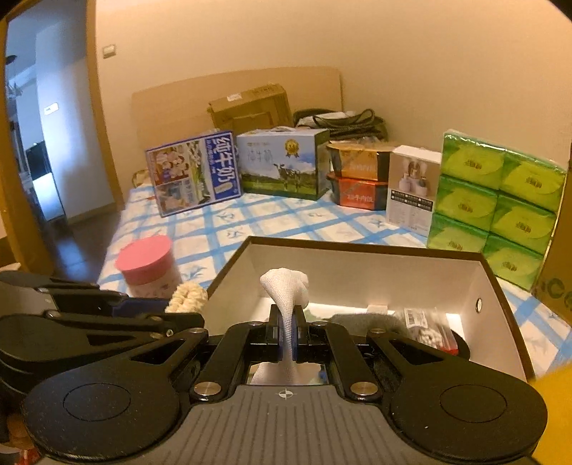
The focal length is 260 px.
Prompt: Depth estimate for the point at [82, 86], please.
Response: Around 165.3 centimetres.

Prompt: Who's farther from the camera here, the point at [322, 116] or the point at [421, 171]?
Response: That would be the point at [322, 116].

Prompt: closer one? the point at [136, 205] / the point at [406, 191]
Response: The point at [406, 191], I think.

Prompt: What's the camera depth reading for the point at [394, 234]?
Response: Roughly 56.9 centimetres from the viewpoint.

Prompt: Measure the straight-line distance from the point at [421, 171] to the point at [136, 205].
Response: 96.5 centimetres or so.

